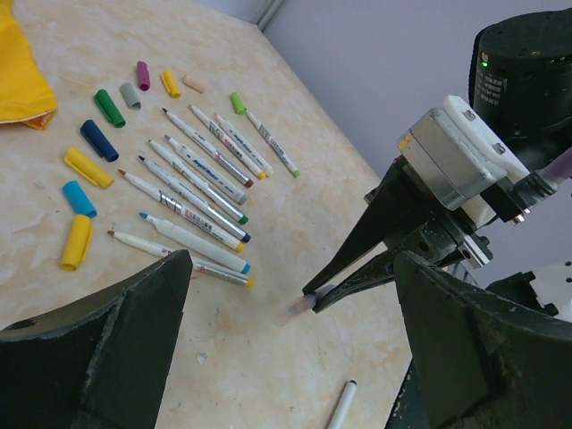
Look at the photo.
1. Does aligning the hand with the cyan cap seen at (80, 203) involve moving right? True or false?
false
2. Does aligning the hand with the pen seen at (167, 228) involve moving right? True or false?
false
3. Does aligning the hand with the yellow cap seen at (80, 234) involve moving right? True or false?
false
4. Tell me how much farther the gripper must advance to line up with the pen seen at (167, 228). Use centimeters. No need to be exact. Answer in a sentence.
The fingertips would come level with the pen seen at (167, 228) after a forward move of 10 centimeters.
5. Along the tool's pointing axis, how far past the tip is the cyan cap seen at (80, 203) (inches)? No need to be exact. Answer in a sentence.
For the fingertips to be even with the cyan cap seen at (80, 203), the arm must advance 4 inches.
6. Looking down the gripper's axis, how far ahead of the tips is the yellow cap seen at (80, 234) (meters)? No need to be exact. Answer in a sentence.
The approach depth from the fingertips to the yellow cap seen at (80, 234) is about 0.07 meters.
